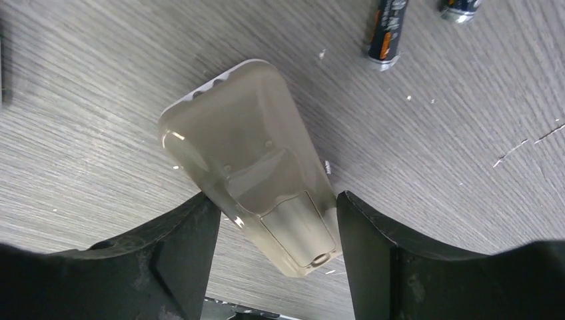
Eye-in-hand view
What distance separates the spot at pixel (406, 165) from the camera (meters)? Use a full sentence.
Looking through the camera, the spot at pixel (406, 165) is about 0.154 meters away.
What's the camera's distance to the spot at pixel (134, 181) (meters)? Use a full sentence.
In camera coordinates, the spot at pixel (134, 181) has a depth of 0.146 meters.
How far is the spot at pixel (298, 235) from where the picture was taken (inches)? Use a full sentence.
The spot at pixel (298, 235) has a depth from the camera of 5.4 inches.
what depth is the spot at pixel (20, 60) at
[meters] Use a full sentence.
The distance between the lens and the spot at pixel (20, 60) is 0.100 meters.
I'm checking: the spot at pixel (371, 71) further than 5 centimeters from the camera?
Yes.
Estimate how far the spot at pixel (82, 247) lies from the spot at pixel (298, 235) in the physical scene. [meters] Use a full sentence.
The distance separating the spot at pixel (298, 235) and the spot at pixel (82, 247) is roughly 0.146 meters.
